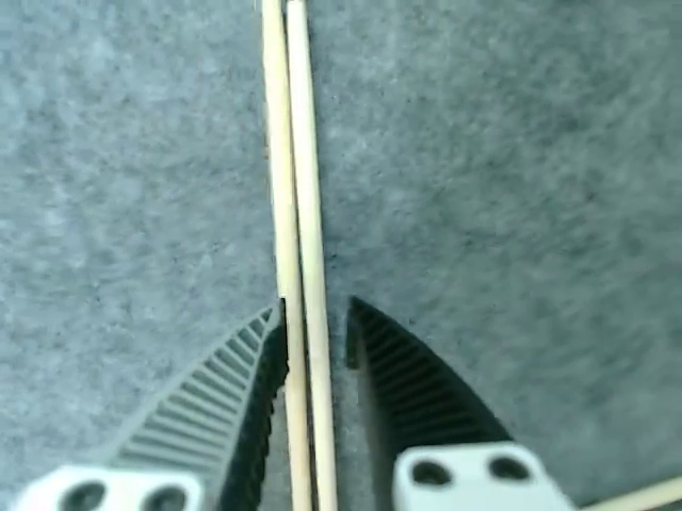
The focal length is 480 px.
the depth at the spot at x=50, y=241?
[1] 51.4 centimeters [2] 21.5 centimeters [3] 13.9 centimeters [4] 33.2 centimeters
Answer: 3
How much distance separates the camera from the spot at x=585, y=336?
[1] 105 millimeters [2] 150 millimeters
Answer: 2
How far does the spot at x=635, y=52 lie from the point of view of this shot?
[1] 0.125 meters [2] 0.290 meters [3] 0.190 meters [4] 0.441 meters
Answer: 1
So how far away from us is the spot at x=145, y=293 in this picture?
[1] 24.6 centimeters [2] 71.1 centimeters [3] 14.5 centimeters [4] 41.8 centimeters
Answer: 3
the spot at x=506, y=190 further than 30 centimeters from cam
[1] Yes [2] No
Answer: 2
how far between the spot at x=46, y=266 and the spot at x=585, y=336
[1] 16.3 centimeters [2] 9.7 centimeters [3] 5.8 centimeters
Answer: 1
